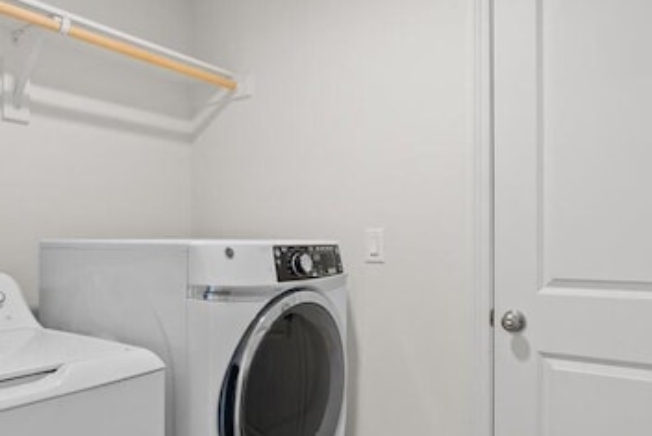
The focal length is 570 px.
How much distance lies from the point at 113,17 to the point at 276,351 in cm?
148

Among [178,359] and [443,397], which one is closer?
[178,359]

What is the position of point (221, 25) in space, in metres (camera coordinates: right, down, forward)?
(-0.46, -0.82, 2.45)

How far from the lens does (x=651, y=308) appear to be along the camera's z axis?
1521 mm

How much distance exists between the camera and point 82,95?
2.07 meters

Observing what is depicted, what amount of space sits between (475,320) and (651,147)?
0.67m

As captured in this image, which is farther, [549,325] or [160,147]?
[160,147]

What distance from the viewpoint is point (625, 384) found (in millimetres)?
1550

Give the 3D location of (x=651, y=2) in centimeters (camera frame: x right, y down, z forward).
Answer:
(84, -55, 154)

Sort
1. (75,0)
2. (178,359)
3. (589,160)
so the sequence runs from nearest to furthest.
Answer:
(178,359)
(589,160)
(75,0)

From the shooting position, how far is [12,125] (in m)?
1.86

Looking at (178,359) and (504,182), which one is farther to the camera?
(504,182)

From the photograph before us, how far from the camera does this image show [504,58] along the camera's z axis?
5.73 feet

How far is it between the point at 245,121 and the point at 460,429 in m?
1.42

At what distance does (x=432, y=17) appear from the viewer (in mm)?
1880

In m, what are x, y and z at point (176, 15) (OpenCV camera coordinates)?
(-0.66, -0.88, 2.48)

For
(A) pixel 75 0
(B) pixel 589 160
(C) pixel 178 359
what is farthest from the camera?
(A) pixel 75 0

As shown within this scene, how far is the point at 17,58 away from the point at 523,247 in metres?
1.72

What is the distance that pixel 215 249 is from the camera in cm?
136

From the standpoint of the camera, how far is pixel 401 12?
195cm

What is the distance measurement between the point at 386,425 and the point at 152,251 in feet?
3.38

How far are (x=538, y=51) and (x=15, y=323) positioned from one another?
1669mm

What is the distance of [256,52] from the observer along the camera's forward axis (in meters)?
2.32
